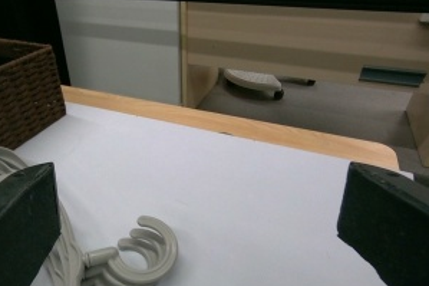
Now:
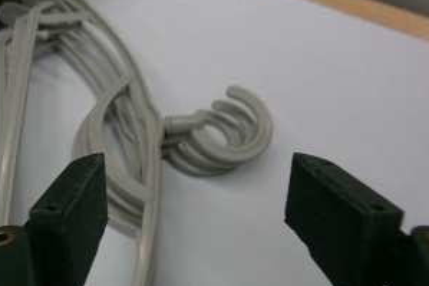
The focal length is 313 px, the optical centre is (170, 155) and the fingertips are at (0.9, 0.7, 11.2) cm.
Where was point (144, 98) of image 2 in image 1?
[68, 238]
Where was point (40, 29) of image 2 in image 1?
out of view
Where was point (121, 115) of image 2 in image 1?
[52, 256]
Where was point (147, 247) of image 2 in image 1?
out of view
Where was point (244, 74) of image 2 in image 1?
[161, 200]
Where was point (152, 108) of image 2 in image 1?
[74, 246]
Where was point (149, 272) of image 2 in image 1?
out of view
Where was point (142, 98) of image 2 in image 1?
[67, 238]
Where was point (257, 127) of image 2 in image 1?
[165, 247]
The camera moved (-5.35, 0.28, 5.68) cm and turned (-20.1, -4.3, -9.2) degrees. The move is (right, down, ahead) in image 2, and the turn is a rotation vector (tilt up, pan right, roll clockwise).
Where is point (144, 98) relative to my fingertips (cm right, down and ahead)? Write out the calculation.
In image 1: (68, 238)
Lens distortion: small
With the camera's turn undone = (68, 238) rotated by (20.1, 4.3, 9.2) degrees = (93, 111)
Shift in x = 93 - 144 = -51 px
Pixels from centre = 93 - 170 = -77 px
Depth = (focal length * move right - pixels from centre * move ahead) / shift = (313 * (-5.35) - (-77) * 5.68) / (-51) = (-1674.55 - (-437.36)) / (-51) = -1237.19 / (-51) = 24.3 cm
Right of the camera = (x - centre x) * depth / focal length = (144 - 170) * 24.3 / 313 = -2.0 cm
Down from the camera = (y - centre y) * depth / focal length = (98 - 155) * 24.3 / 313 = -4.4 cm
From the fingertips = (right, down, depth) - fingertips = (-2.0, -4.4, 24.3) - (0.9, 0.7, 11.2) = (-2.9, -5.1, 13.1) cm
Between the fingers? no
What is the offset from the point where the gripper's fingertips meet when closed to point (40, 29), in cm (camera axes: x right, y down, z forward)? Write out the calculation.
In image 1: out of view, so can't triangulate
Depth ≈ 29.3 cm
Right of the camera = (x - centre x) * depth / focal length = (40 - 170) * 29.3 / 313 = -12.2 cm
Down from the camera = (y - centre y) * depth / focal length = (29 - 155) * 29.3 / 313 = -11.8 cm
From the fingertips = (right, down, depth) - fingertips = (-12.2, -11.8, 29.3) - (0.9, 0.7, 11.2) = (-13.1, -12.5, 18.1) cm
Between the fingers? no
